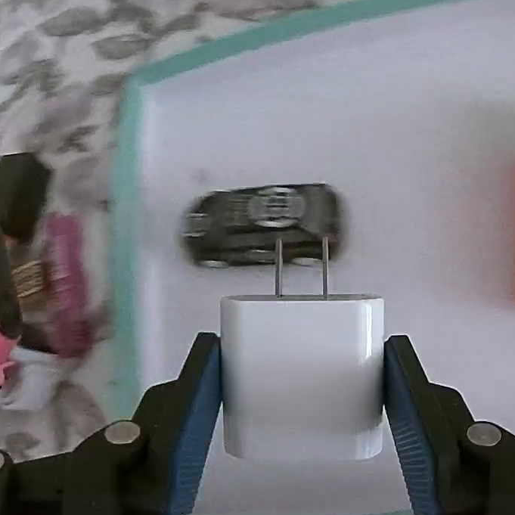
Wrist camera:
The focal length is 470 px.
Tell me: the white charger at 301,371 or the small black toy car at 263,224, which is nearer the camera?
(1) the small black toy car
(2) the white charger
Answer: (2)
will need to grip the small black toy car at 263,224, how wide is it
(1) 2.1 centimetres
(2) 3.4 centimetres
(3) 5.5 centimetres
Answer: (2)
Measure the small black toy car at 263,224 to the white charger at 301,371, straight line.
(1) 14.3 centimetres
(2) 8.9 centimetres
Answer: (2)
